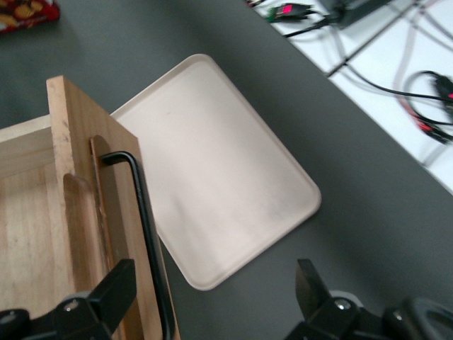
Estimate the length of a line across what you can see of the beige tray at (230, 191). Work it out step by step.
Real size ≈ 38.4 cm
Opposite edges: (144, 89), (263, 249)
Apparent size = sqrt((263 - 144)^2 + (249 - 89)^2) = 199 px
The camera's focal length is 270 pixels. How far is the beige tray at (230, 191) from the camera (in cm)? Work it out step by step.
Depth = focal length * real size / apparent size = 270 * 38.4 / 199 = 52.1 cm
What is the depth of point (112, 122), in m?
0.266
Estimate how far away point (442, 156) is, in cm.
45.0
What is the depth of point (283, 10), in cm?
53.5
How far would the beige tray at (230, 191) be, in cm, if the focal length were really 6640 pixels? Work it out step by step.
Depth = focal length * real size / apparent size = 6640 * 38.4 / 199 = 1281.3 cm
